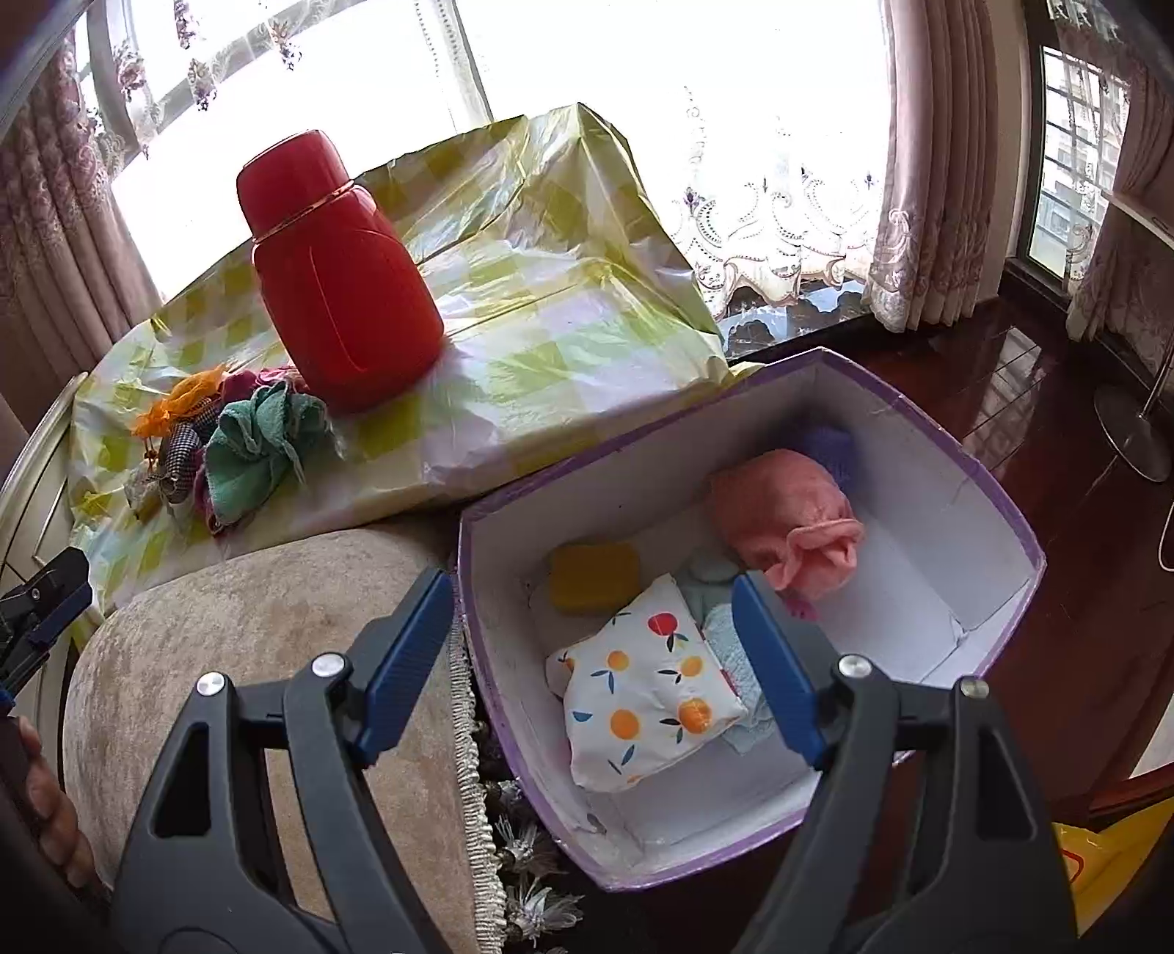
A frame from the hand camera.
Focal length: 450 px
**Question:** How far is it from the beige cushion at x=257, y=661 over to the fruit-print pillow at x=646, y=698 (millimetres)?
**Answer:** 203 millimetres.

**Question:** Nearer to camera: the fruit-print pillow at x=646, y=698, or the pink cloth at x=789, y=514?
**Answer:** The fruit-print pillow.

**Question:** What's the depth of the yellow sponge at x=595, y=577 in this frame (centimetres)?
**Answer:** 32.8 centimetres.

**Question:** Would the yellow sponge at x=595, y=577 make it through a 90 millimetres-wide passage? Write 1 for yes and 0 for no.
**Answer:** 1

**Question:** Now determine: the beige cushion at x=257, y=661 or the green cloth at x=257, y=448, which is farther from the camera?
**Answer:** The green cloth.

